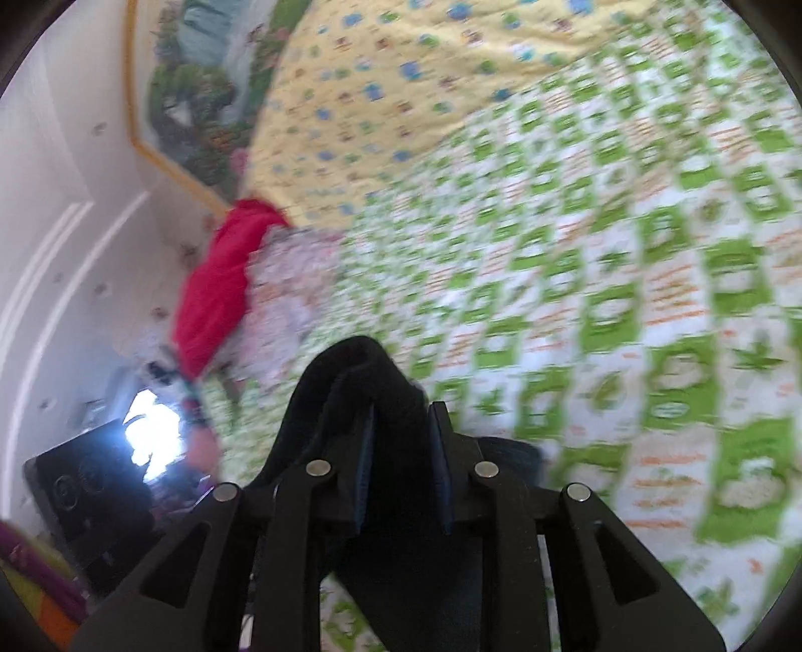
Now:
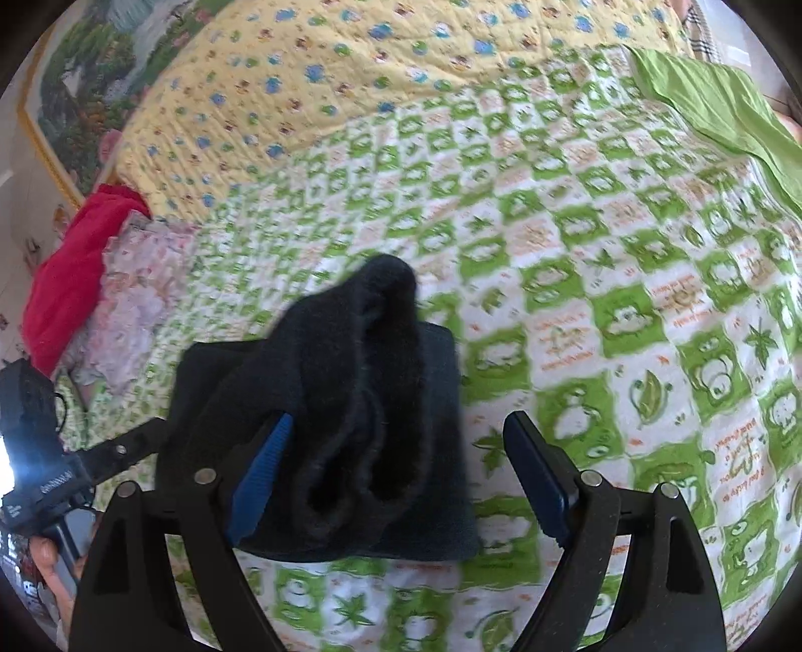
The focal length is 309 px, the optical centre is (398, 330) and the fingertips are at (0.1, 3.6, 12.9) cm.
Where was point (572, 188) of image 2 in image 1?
[727, 205]
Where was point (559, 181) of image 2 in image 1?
[709, 191]
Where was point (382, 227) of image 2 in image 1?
[509, 252]
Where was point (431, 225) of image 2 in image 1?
[559, 256]
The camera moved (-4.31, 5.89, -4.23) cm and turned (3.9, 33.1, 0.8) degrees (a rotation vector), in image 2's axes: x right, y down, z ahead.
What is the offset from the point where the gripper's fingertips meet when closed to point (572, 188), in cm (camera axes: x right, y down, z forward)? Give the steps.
In image 1: (727, 205)
Lens distortion: too large to triangulate
Estimated depth: about 21.2 cm
Right of the camera: about 14.8 cm
Down from the camera: about -12.0 cm
Offset = (right, down, depth) - fingertips = (14.8, -12.0, 21.2) - (0.1, 3.6, 12.9) = (14.7, -15.6, 8.3) cm
If I closed now, would that point be between the fingertips? no
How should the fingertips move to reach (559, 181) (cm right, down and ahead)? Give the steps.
In image 1: (709, 191)
Lens distortion: too large to triangulate
Estimated depth: about 22.4 cm
Right of the camera: about 14.3 cm
Down from the camera: about -13.2 cm
Offset = (right, down, depth) - fingertips = (14.3, -13.2, 22.4) - (0.1, 3.6, 12.9) = (14.2, -16.8, 9.5) cm
If I closed now, would that point be between the fingertips? no
